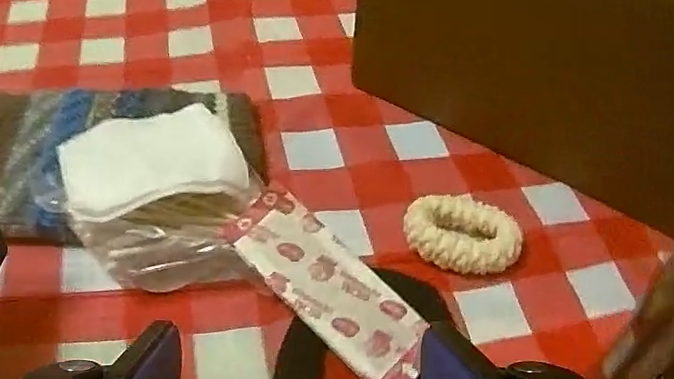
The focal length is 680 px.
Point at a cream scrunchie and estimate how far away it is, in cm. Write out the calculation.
Location: (465, 235)
Edges: (404, 219), (520, 250)
Span in pixels = √((520 − 404)² + (250 − 219)²) = 120 px
True span ≈ 5.1 cm
Distance = focal length × true span ÷ span in pixels = 680 × 5.1 ÷ 120 = 28.9 cm
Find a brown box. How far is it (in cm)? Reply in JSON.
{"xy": [586, 5], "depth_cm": 26.2}
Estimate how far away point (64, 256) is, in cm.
28.2
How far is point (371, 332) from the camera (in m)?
0.235
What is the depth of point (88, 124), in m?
0.317
